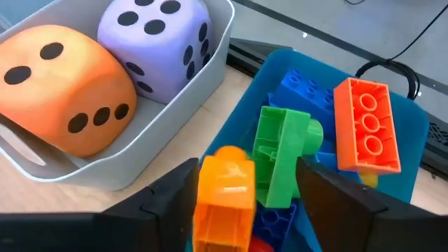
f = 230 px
Question: Give me the in-plane correction for aiming the gripper at the orange-red brick at column 365, row 126. [centimetres] A rough figure will do. Format: JSON Count right and up as positive.
Answer: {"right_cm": 9, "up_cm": 0}

Question: how far do the fingers have to go forward to get to the orange-red brick at column 365, row 126
[centimetres] A rough figure will do. Format: JSON
Answer: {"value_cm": 5}

Question: Am I to the right of the green brick at column 284, row 155, meaning I should slide left? Format: JSON
Answer: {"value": false}

Question: How far is the fingertip position from the blue bin at column 414, row 133 (centimetres)? A rough figure will do. Format: JSON
Answer: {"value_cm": 14}

Question: Compute the lateral displacement of the orange brick at column 225, row 196 from the center of the fingertips. [centimetres] A rough figure will do. Format: JSON Count right as positive.
Answer: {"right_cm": -1}

